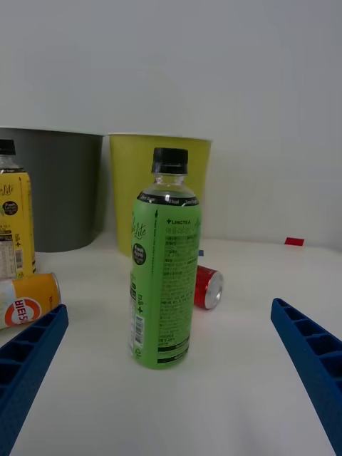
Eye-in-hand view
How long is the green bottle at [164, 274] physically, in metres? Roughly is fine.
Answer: 0.20
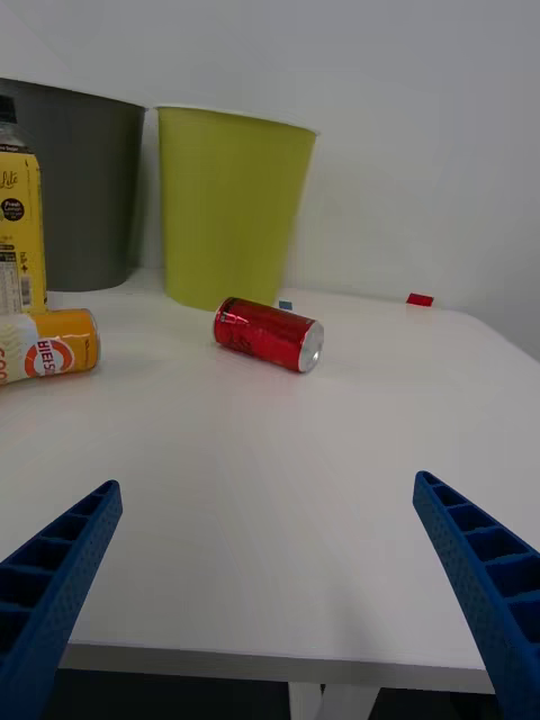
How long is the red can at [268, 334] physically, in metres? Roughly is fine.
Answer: 0.11
